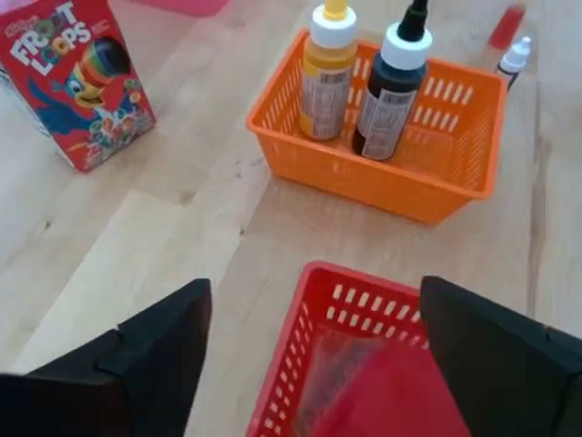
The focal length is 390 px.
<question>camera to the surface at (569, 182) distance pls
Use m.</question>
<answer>0.302</answer>
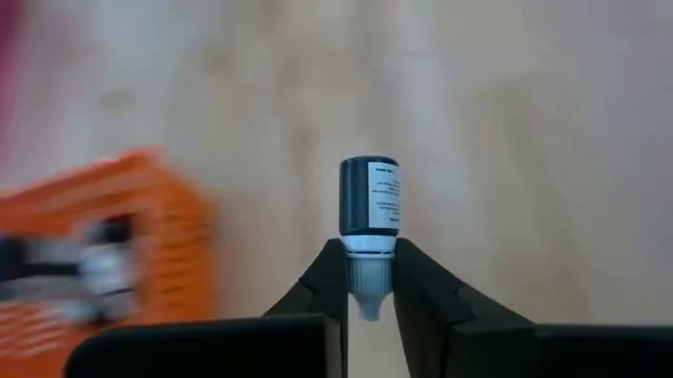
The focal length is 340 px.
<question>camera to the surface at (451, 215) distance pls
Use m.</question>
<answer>0.162</answer>
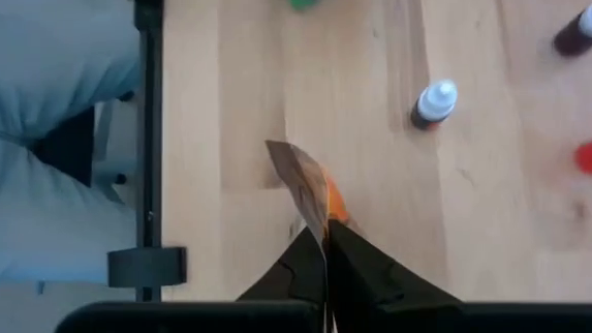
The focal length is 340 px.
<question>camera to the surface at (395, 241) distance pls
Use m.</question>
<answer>0.203</answer>
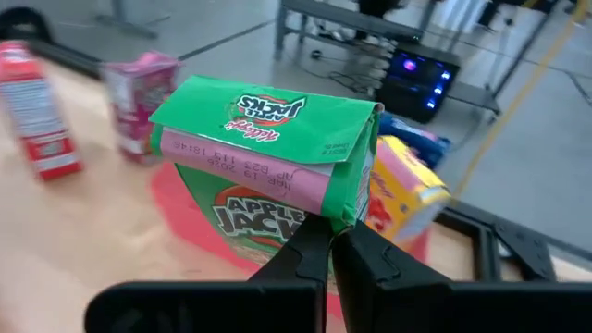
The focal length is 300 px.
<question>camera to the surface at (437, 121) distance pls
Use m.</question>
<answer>2.460</answer>
